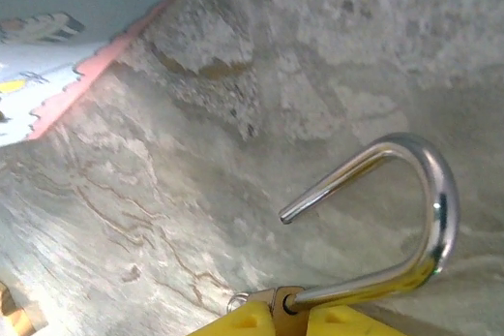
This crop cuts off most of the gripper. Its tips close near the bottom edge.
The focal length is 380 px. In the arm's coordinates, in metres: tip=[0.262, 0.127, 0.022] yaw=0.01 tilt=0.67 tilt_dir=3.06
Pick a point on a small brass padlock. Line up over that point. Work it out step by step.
Small brass padlock: pixel (288, 306)
Going straight down, the gripper lands at: (318, 295)
Offset right in the image: about 0.002 m
Offset up in the image: about 0.007 m, after correcting for the viewing angle (in raw pixels, the point is below the landing spot)
Image right, in the arm's axes = (cos(yaw), sin(yaw)) = (cos(0.01), sin(0.01)) = (1.000, 0.010)
Image up, in the arm's axes = (-sin(yaw), cos(yaw)) = (-0.010, 1.000)
Move = offset right * image right + offset up * image up = 0.002 * (1.000, 0.010) + 0.007 * (-0.010, 1.000) = (0.002, 0.007) m
Goal = tip + move = (0.262, 0.127) + (0.002, 0.007) = (0.264, 0.134) m
Distance to move = sqrt(0.002^2 + 0.007^2) = 0.007 m
Lined up before the move (within 0.02 m)? 0.007 < 0.02, so yes
